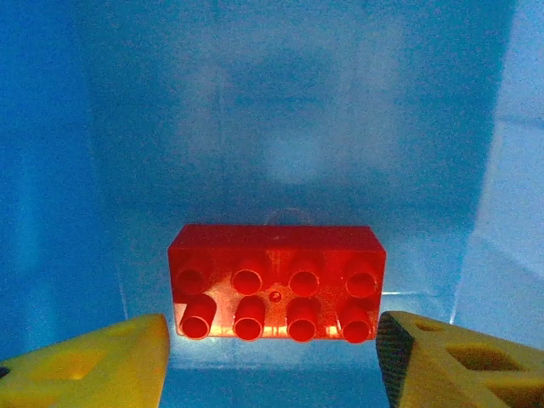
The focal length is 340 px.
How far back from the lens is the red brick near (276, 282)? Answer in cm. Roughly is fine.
10 centimetres
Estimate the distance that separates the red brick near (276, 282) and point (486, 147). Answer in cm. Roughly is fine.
8 centimetres
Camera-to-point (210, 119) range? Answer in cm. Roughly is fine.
11 centimetres
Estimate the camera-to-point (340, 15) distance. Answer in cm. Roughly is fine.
9 centimetres
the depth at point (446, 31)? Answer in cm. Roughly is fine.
9 centimetres
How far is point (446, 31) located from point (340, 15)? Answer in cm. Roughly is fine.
3 centimetres
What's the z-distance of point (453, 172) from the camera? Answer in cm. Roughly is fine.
11 centimetres
